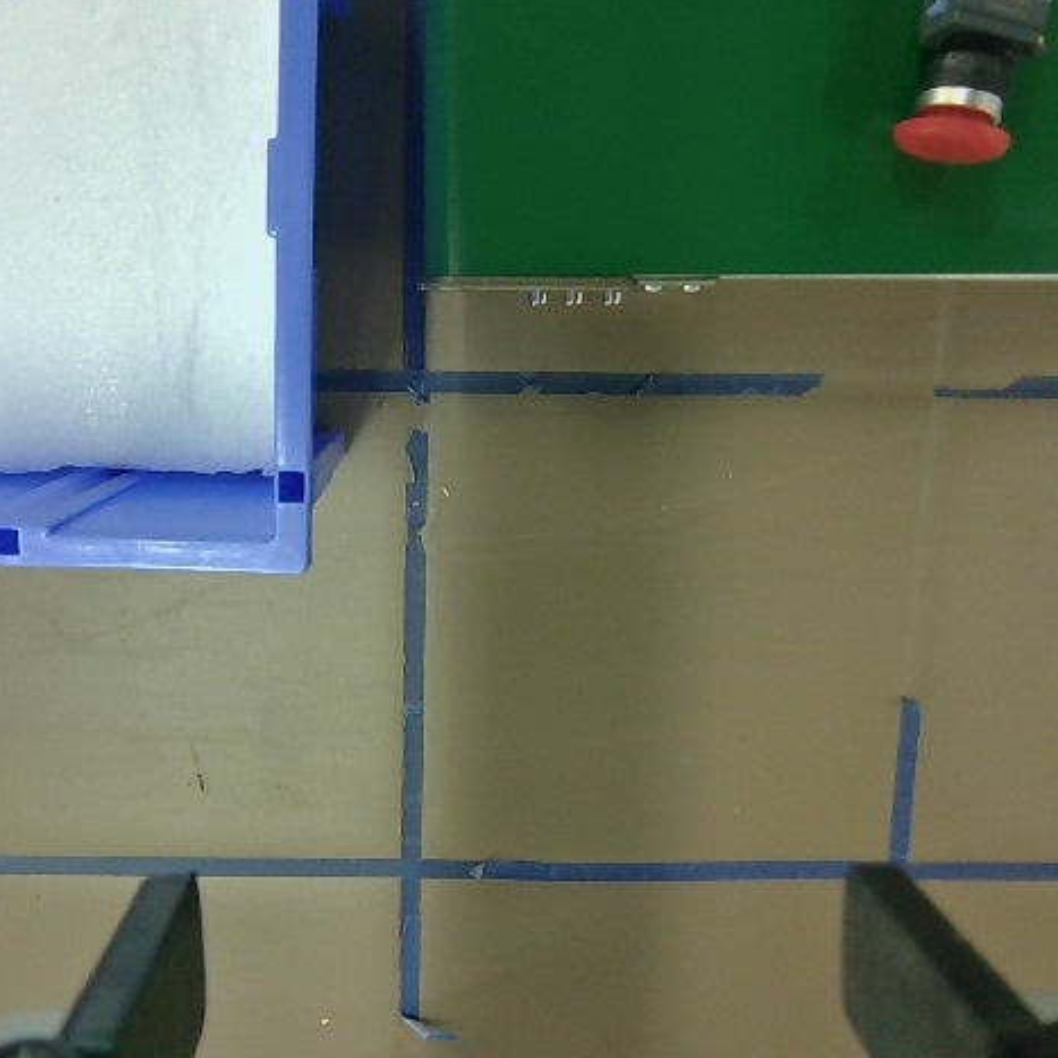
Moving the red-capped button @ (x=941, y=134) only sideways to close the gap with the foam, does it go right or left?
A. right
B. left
B

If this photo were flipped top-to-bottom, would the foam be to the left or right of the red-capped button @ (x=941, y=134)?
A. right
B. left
B

